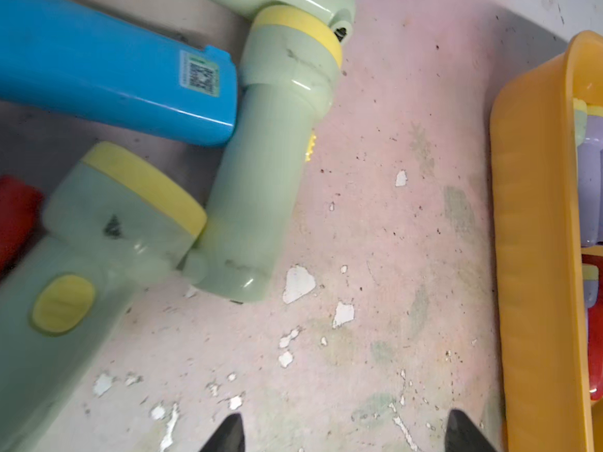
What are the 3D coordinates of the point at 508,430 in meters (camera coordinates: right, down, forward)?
(0.168, 0.154, 0.264)

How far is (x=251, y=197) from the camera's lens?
0.478 ft

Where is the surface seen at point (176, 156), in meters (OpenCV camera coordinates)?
(-0.056, -0.030, 0.168)

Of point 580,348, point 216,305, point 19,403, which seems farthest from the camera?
point 580,348

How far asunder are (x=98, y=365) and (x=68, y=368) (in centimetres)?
3.8

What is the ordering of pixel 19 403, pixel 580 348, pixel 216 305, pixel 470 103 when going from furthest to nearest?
pixel 470 103
pixel 580 348
pixel 216 305
pixel 19 403

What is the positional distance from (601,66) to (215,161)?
0.31 meters

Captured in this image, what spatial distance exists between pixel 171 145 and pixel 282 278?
8.2 centimetres

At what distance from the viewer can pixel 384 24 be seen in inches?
8.91

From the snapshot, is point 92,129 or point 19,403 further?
point 92,129

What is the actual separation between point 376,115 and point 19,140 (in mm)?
177

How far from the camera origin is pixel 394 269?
22.6 cm

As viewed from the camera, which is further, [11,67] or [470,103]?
[470,103]

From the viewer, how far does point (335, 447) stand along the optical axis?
202mm

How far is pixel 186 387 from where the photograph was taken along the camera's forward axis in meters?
0.17

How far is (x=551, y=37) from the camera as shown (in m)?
0.33

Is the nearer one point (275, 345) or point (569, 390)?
point (275, 345)

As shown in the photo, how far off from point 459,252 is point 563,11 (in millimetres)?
310

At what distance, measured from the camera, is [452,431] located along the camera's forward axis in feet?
0.28

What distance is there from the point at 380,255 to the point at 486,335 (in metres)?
0.13

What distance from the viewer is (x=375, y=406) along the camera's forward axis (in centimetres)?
21.6

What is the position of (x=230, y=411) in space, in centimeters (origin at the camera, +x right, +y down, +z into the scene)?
(-3.3, 8.4, 17.6)

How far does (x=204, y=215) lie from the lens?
0.14 meters
